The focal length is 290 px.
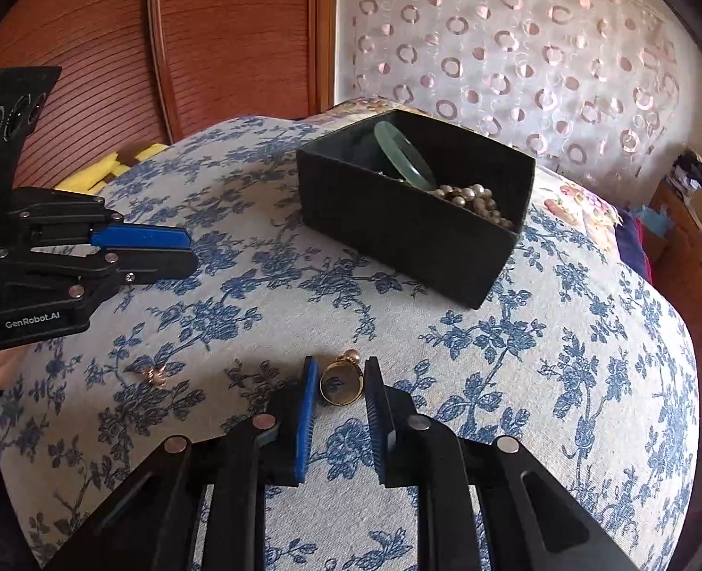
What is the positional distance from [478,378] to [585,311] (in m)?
0.112

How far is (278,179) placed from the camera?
23.8cm

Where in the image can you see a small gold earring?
(154, 376)

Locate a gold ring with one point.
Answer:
(340, 383)

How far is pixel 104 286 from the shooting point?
0.087m

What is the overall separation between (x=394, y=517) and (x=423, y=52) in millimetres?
2178

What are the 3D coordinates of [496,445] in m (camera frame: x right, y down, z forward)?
(0.041, 0.044, 0.064)

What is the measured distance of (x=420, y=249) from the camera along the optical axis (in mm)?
148

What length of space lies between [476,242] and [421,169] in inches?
5.33

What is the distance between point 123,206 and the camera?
0.221 metres

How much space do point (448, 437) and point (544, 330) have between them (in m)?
0.119

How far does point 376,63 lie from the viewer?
5.400 ft

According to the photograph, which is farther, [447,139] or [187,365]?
[447,139]

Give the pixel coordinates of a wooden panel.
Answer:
[229,47]

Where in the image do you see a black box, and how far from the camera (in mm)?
[404,232], 147 mm

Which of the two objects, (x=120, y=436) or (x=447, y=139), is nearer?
(x=120, y=436)

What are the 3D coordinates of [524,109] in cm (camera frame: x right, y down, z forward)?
(110.9, -112.2, 134.9)

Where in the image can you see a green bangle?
(402, 154)

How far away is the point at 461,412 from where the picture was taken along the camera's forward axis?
0.385ft

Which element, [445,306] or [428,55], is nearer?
[445,306]

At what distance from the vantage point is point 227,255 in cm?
17.6

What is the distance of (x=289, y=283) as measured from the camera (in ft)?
0.533
